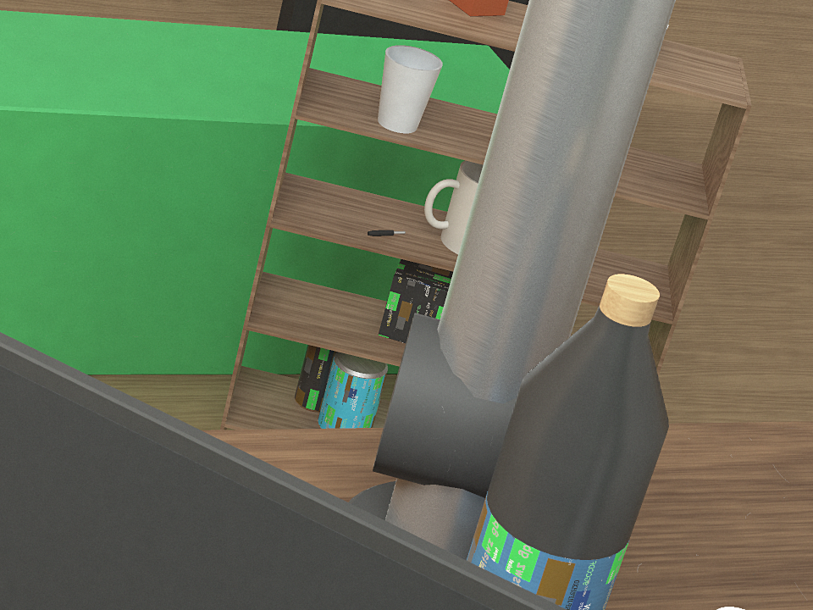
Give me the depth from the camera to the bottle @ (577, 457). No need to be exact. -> Approx. 1.1 m
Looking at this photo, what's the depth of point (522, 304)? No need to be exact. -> Approx. 1.2 m
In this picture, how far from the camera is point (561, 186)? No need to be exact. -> Approx. 1.2 m
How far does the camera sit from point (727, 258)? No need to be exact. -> Approx. 3.9 m
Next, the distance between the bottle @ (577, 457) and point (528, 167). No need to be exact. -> Approx. 0.2 m
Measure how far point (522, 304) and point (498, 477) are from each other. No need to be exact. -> Approx. 0.1 m
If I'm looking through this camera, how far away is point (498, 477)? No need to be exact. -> Approx. 1.2 m
